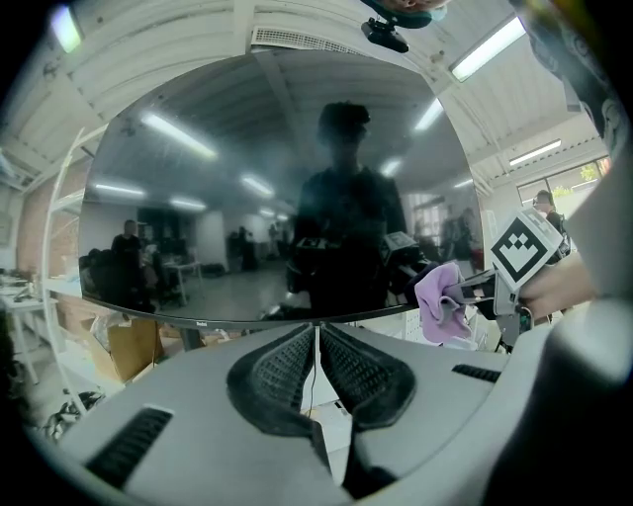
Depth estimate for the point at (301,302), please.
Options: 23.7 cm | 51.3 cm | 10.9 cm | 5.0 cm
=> 23.7 cm
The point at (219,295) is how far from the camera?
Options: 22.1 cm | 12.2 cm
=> 22.1 cm
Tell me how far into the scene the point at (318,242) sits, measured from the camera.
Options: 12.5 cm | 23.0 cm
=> 23.0 cm
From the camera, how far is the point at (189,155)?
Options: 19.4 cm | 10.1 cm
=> 19.4 cm
